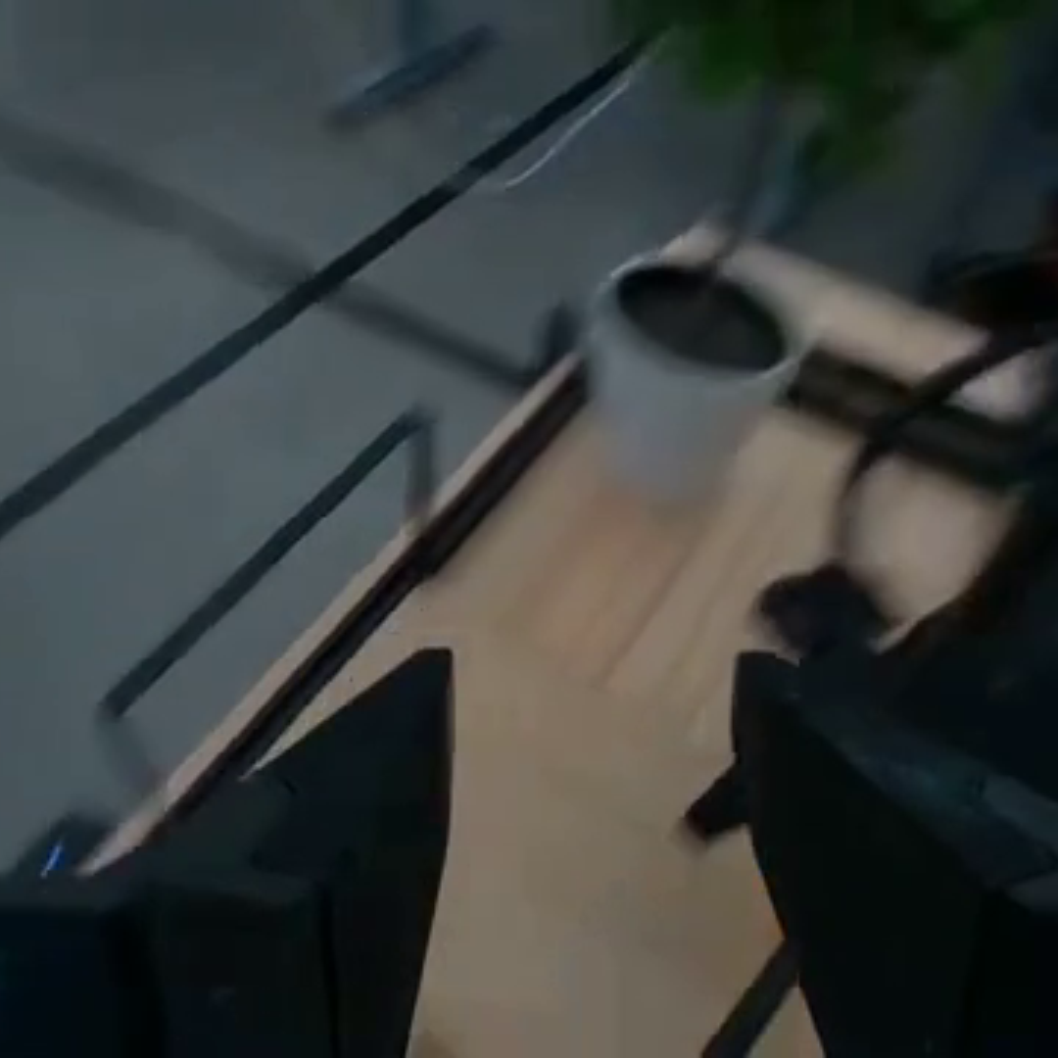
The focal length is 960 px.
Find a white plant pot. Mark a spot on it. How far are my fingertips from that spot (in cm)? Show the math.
Where the fingertips would meet: pixel (611, 703), depth ≈ 11.0 cm
White plant pot: pixel (677, 407), depth ≈ 58.5 cm
Forward = object depth - fingertip depth = 58.5 - 11.0 = 47.5 cm
Right of the fingertips ≈ 8.4 cm
Down from the fingertips ≈ -9.9 cm
Straight-line distance = √(forward² + right² + down²) = √(47.5² + 8.4² + (-9.9)²) = 49.2 cm
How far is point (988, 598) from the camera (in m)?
0.233
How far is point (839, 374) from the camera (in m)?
0.782
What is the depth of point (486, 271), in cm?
233.0
